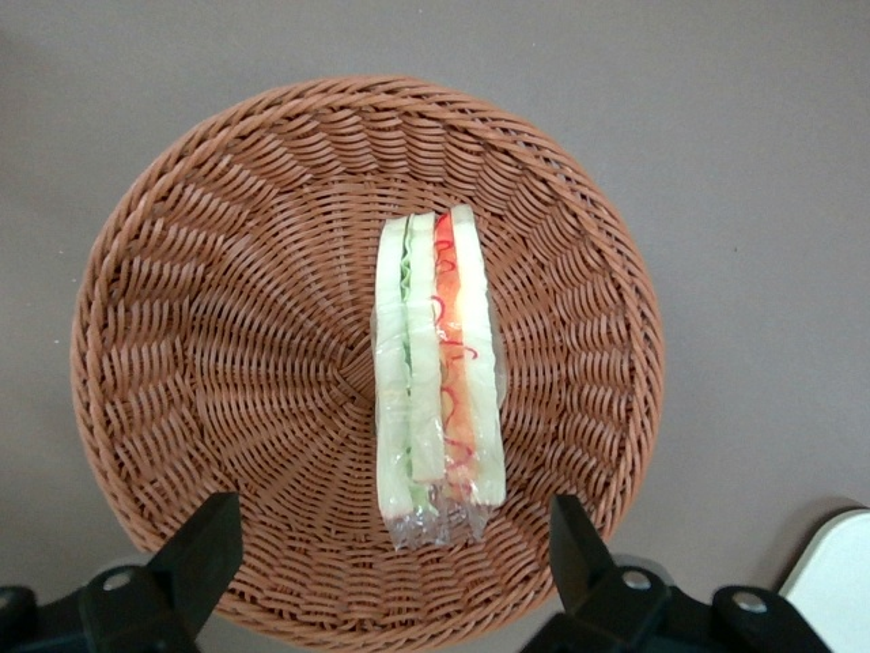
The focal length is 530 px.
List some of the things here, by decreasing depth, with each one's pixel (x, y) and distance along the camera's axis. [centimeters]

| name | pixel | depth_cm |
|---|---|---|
| white plastic object | [829, 584] | 33.5 |
| brown wicker basket | [220, 338] | 29.9 |
| wrapped sandwich | [439, 378] | 20.7 |

